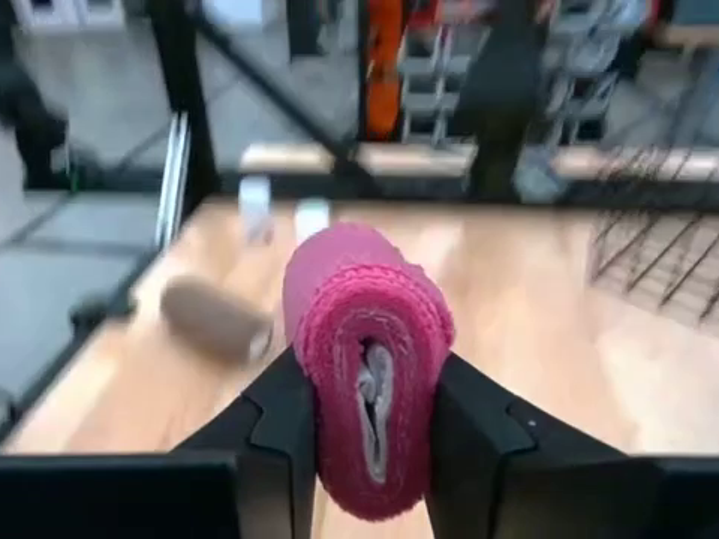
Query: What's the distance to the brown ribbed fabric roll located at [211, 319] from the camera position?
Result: The camera is 38.7cm from the brown ribbed fabric roll located at [211, 319].
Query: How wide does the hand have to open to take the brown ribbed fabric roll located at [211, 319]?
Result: Around 4.9cm, I'd say.
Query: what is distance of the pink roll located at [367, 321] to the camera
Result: I'd say 8.3cm.
